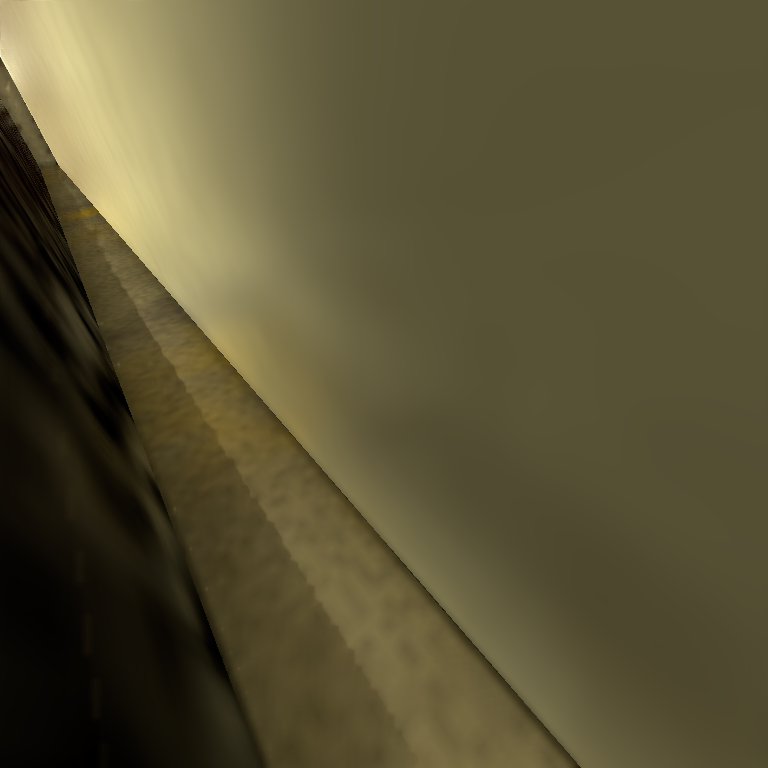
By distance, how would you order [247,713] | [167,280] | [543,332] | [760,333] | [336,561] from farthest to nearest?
[167,280]
[336,561]
[247,713]
[543,332]
[760,333]

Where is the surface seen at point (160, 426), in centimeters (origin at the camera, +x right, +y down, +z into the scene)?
(-19.9, 3.8, 30.4)

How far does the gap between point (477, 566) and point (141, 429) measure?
0.997 ft

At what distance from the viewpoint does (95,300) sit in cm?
52.3

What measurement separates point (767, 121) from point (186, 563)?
0.274m

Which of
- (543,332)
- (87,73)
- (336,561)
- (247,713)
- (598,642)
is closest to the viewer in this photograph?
(543,332)

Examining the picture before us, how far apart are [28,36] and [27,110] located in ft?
8.299

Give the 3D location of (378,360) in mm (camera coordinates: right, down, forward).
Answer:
(-2, -9, 124)

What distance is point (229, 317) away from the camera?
0.280 meters

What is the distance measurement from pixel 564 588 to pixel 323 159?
5.57 inches

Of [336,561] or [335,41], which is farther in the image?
[336,561]

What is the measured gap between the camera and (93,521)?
0.113 m

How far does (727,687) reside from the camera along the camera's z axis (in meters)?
0.071

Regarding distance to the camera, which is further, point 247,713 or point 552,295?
point 247,713

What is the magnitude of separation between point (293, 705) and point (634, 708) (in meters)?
0.140

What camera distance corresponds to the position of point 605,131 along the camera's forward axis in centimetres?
4.8

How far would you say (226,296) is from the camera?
0.845ft

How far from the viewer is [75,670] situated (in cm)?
6.8

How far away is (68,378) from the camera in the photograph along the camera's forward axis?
0.579 feet

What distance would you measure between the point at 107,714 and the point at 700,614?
0.122 metres

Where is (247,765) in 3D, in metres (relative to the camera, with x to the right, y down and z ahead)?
(-0.051, 0.143, 0.128)

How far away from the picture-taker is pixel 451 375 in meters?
0.096

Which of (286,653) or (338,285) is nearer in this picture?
(338,285)
